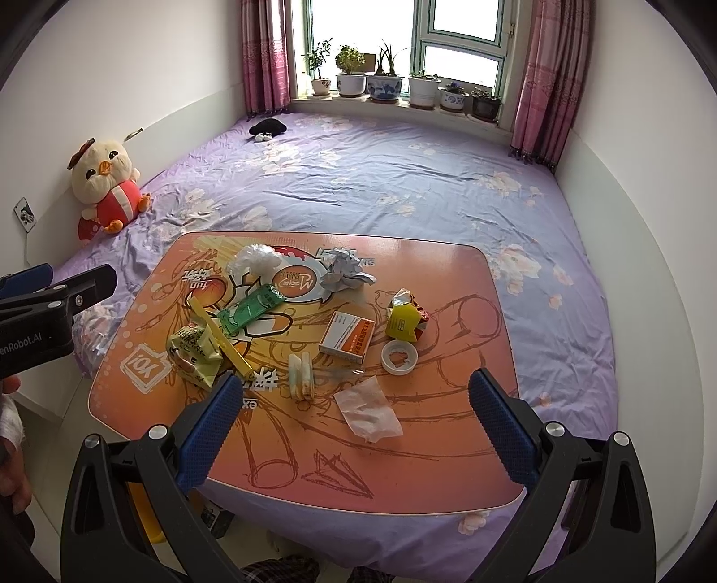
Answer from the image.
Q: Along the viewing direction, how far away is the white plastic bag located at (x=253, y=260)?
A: 36.0 cm.
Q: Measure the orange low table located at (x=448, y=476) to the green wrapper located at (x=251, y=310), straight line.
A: 29.9 cm.
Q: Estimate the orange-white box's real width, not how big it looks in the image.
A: 5.0 cm.
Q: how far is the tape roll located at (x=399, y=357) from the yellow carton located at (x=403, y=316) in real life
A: 4.6 cm.
